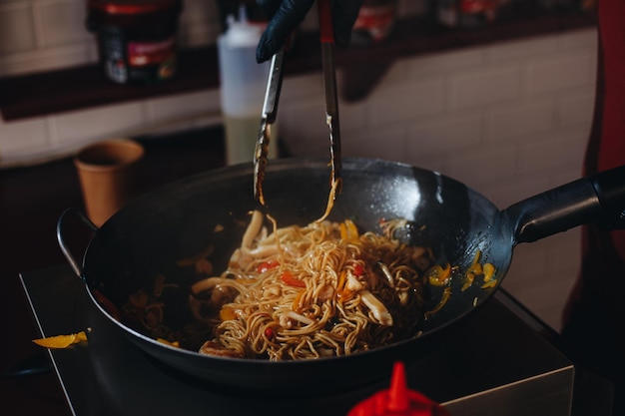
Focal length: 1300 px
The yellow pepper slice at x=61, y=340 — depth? Around 43.8 inches.
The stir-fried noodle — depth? Around 45.4 inches.
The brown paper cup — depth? Around 55.4 inches.
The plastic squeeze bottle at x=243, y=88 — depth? Around 59.9 inches.
